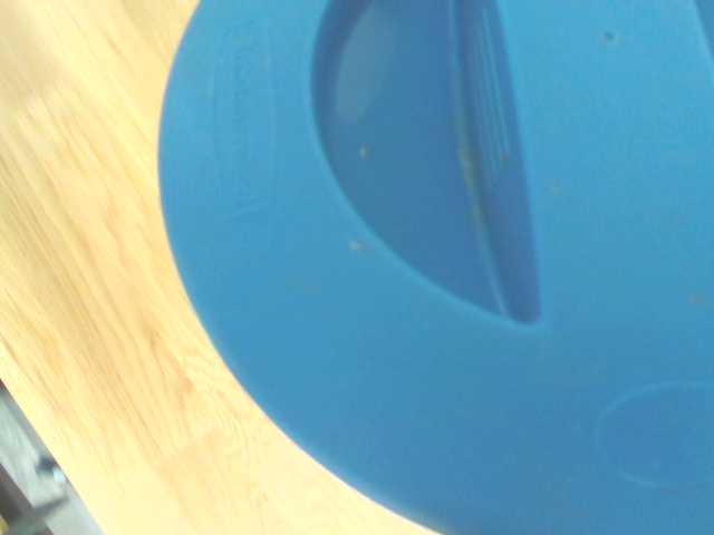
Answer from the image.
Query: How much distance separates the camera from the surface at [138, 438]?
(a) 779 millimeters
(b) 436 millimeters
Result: b
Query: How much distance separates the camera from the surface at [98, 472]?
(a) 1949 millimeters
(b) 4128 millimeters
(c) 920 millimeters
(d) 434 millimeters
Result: d
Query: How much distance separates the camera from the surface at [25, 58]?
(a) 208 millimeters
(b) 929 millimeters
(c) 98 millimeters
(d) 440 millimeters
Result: d
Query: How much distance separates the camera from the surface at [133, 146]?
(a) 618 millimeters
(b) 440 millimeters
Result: b
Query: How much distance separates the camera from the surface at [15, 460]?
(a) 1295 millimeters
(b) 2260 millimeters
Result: a
